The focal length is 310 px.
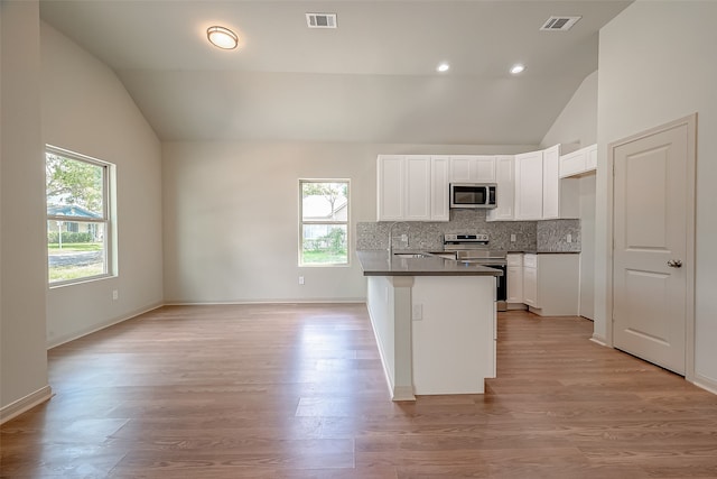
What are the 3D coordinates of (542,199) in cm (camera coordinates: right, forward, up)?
(269, 452, 59)

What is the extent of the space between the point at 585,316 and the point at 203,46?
5918mm

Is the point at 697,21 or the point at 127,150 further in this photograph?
the point at 127,150

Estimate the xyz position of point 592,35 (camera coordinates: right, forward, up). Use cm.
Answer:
(255, 337, 222)

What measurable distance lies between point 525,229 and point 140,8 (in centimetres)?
581

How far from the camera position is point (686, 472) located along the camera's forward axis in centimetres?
147

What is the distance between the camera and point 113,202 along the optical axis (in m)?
4.05

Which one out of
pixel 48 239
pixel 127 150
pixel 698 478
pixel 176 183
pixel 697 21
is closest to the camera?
pixel 698 478

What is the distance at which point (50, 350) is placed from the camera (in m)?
3.10

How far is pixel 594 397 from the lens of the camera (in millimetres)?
2152

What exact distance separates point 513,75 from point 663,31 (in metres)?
1.67

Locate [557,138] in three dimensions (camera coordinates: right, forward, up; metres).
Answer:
(3.09, 4.80, 1.57)

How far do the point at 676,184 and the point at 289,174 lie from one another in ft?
15.1

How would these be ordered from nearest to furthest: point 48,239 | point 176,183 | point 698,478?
1. point 698,478
2. point 48,239
3. point 176,183

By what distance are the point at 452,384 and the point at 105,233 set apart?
448cm

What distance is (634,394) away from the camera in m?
2.20

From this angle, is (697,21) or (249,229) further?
(249,229)

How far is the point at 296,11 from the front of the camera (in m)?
3.03

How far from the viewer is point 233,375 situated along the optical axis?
2.55m

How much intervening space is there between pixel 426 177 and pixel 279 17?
9.31ft

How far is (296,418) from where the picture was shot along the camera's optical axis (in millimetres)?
1916

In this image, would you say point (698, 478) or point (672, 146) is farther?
point (672, 146)

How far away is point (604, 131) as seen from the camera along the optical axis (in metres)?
3.23
